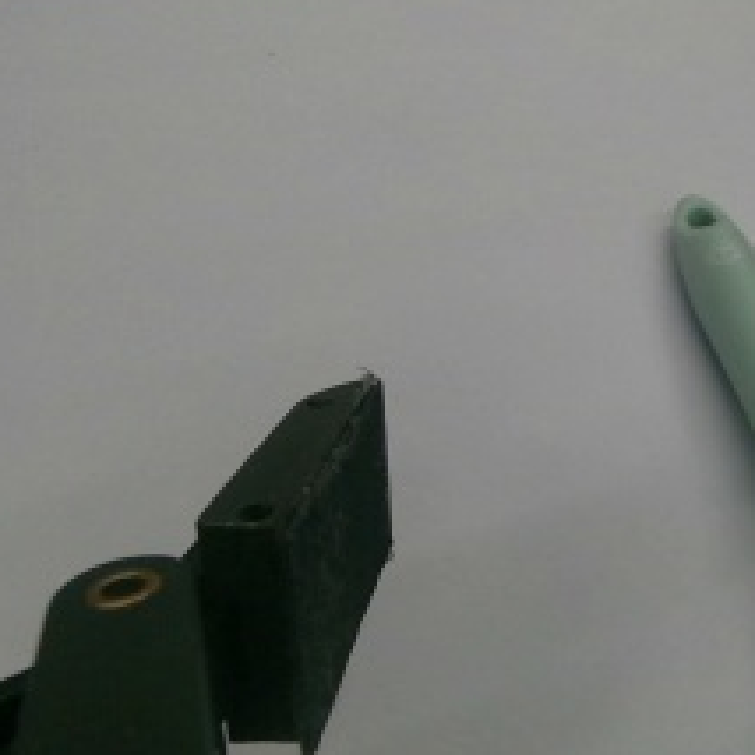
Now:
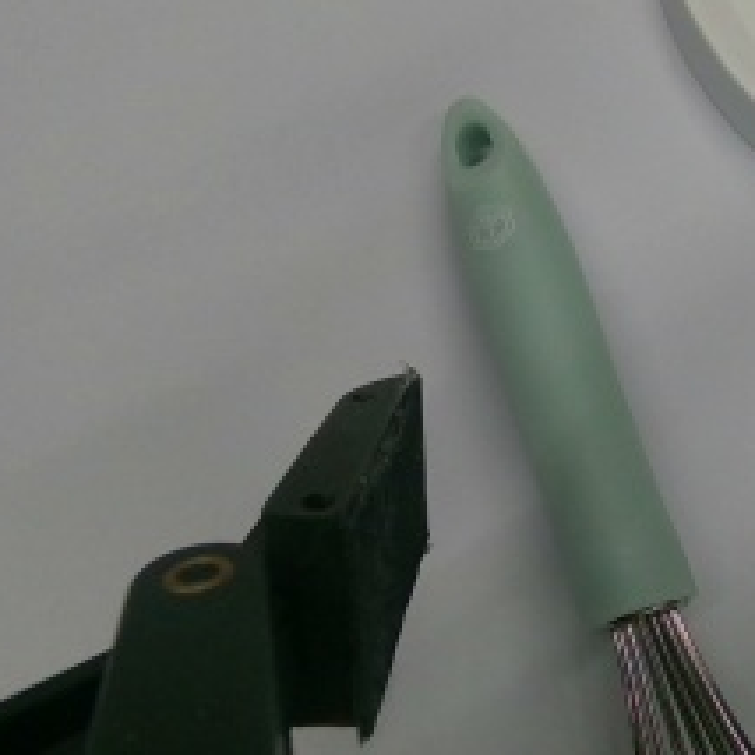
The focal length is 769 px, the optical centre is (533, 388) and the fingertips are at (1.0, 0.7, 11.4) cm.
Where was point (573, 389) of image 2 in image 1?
out of view
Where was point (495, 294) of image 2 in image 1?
[722, 293]
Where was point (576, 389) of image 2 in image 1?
out of view
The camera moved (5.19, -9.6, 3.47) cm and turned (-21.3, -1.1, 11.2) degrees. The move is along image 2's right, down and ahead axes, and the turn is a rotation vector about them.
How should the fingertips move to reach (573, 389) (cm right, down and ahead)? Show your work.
In image 1: out of view, so can't triangulate
Depth ≈ 14.8 cm
Right of the camera = (x − centre x) × depth ÷ focal length = (573 − 533) × 14.8 ÷ 769 = 0.8 cm
Down from the camera = (y − centre y) × depth ÷ focal length = (389 − 388) × 14.8 ÷ 769 = 0.0 cm
From the fingertips = (right, down, depth) − fingertips = (0.8, 0.0, 14.8) − (1.0, 0.7, 11.4) = (-0.2, -0.7, 3.4) cm
Between the fingers? no
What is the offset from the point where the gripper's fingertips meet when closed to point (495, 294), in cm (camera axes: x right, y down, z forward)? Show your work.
In image 1: (722, 293)
Lens distortion: small
Corrected for the turn = (722, 293) rotated by (21.3, 1.1, -11.2) degrees = (709, -71)
Disparity in y = -71 − 294 = -365 px
Pixels from centre = -71 − 388 = -459 px
Depth = (focal length × move down − pixels from centre × move ahead) ÷ disparity = (769 × (-9.6) − (-459) × 3.47) ÷ (-365) = (-7382.4 − (-1592.73)) ÷ (-365) = -5789.67 ÷ (-365) = 15.9 cm
Right of the camera = (x − centre x) × depth ÷ focal length = (495 − 533) × 15.9 ÷ 769 = -0.8 cm
Down from the camera = (y − centre y) × depth ÷ focal length = (294 − 388) × 15.9 ÷ 769 = -1.9 cm
From the fingertips = (right, down, depth) − fingertips = (-0.8, -1.9, 15.9) − (1.0, 0.7, 11.4) = (-1.8, -2.6, 4.5) cm
Between the fingers? no
